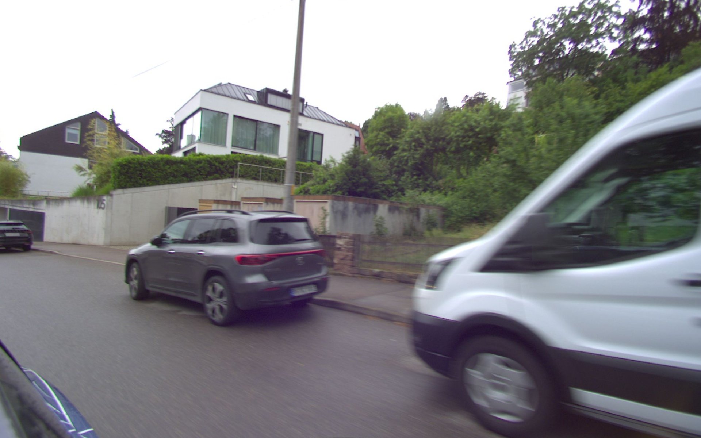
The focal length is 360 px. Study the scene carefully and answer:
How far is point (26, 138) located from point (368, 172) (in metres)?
37.4

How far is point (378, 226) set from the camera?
13.7m

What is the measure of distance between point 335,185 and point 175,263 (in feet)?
47.2

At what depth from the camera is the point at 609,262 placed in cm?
218

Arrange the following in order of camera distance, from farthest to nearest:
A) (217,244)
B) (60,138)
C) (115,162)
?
(60,138) > (115,162) > (217,244)

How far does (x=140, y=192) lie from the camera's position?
65.5 feet

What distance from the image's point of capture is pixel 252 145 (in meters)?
31.2

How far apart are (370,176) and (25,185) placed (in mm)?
31890

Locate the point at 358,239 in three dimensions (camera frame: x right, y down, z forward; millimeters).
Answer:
(339, 545, 9293)

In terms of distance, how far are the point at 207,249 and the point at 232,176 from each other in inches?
745

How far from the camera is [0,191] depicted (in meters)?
30.5

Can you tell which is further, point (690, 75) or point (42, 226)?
point (42, 226)

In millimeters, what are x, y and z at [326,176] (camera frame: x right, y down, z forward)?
(-1083, -2378, 21304)

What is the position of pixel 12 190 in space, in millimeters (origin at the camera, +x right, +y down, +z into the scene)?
(-28374, -2236, 31124)

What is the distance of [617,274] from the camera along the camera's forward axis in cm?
211

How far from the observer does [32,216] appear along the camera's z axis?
2405cm

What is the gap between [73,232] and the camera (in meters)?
21.0

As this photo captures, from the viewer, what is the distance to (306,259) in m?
5.51

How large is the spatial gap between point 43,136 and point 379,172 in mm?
36717

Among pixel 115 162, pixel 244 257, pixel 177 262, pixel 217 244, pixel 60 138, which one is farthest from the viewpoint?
pixel 60 138

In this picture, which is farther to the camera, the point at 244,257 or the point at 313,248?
the point at 313,248

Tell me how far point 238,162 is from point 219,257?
19.0 meters

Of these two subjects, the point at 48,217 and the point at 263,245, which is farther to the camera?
the point at 48,217
